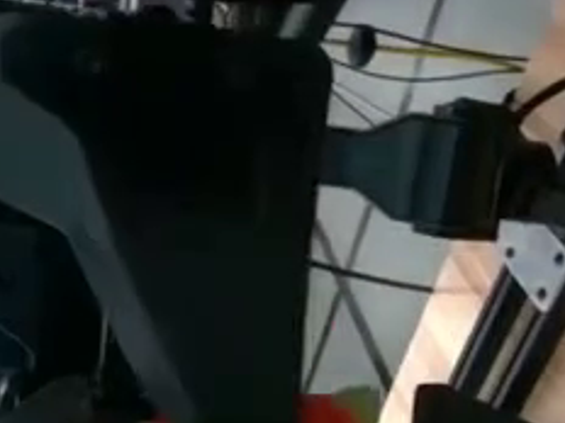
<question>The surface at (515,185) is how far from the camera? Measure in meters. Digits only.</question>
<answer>0.542</answer>
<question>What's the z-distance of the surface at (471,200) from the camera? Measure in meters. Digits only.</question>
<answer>0.511</answer>
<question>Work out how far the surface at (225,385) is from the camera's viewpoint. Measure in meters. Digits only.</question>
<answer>0.081</answer>
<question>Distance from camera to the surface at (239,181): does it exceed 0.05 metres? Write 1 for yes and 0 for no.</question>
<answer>1</answer>
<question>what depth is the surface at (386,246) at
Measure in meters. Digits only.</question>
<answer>2.976</answer>
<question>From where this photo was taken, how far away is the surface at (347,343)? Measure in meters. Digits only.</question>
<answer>3.222</answer>
